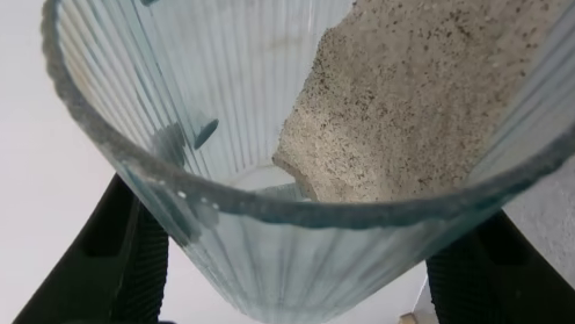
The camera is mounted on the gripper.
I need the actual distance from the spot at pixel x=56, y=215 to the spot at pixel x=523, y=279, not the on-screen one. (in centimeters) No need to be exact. 43 cm
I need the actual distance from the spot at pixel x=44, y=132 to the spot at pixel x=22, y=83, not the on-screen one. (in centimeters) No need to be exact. 5 cm
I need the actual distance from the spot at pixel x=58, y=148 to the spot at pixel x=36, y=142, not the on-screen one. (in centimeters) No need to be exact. 2 cm
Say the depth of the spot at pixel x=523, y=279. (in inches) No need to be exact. 3 in
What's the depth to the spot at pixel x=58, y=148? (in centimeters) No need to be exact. 33 cm
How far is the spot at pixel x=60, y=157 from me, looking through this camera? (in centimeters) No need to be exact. 34 cm
